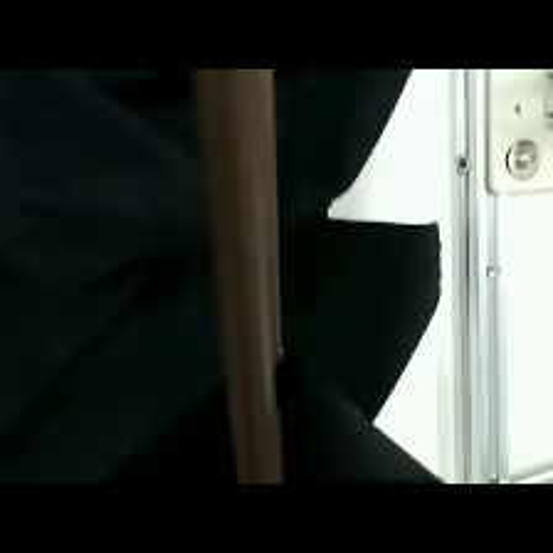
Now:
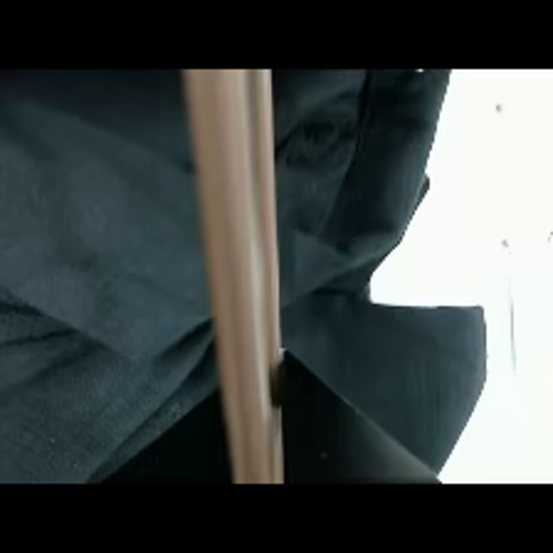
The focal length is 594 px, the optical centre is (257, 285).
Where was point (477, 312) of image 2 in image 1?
[432, 229]
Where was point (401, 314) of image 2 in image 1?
[356, 230]
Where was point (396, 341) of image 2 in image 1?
[351, 257]
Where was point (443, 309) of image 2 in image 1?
[398, 225]
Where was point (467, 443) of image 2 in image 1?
[422, 361]
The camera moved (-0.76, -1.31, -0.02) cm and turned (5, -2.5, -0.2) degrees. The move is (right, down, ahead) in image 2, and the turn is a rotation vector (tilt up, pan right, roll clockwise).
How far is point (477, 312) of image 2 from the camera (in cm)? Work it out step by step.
Same point in image 1: (432, 229)
Lens distortion: small
With the camera's turn undone = (432, 229) rotated by (-5, 2.5, 0.2) degrees = (460, 281)
Parallax in y = 281 - 312 = -31 px
Pixels from centre = 281 - 285 = -4 px
Depth = (focal length × move down - pixels from centre × move ahead) / parallax = (594 × (-1.31) - (-4) × (-0.02)) / (-31) = (-778.14 - 0.08) / (-31) = -778.22 / (-31) = 25.1 cm
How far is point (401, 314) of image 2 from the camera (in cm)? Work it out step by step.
Same point in image 1: (356, 230)
Lens distortion: small
With the camera's turn undone = (356, 230) rotated by (-5, 2.5, 0.2) degrees = (382, 282)
Parallax in y = 282 - 314 = -32 px
Pixels from centre = 282 - 285 = -3 px
Depth = (focal length × move down - pixels from centre × move ahead) / parallax = (594 × (-1.31) - (-3) × (-0.02)) / (-32) = (-778.14 - 0.06) / (-32) = -778.2 / (-32) = 24.3 cm
